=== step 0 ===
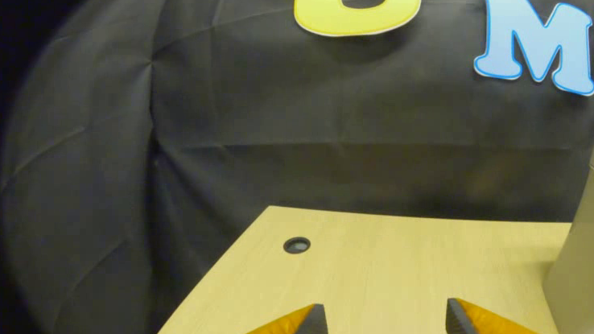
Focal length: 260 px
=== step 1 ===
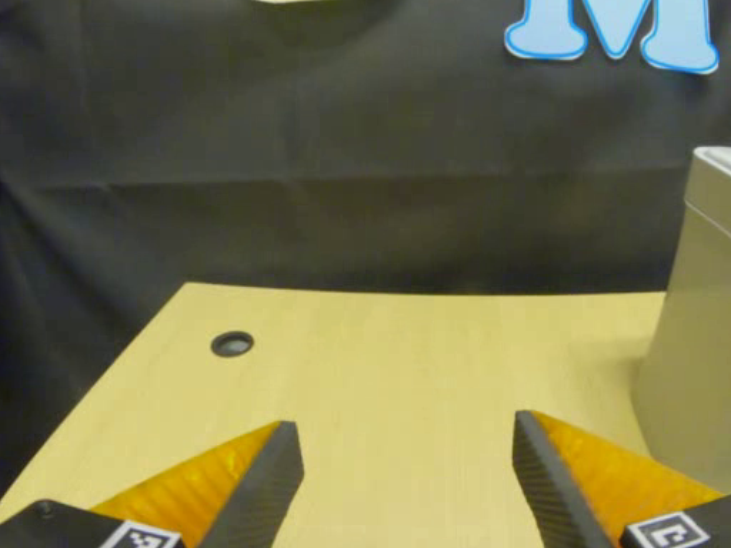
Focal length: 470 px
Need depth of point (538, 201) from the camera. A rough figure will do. 25 inches.
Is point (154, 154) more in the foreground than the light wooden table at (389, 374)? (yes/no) No.
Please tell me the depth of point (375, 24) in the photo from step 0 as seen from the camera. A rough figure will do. 19 inches.
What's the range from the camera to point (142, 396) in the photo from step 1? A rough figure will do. 19 inches.
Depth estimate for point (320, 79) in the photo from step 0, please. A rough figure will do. 22 inches.
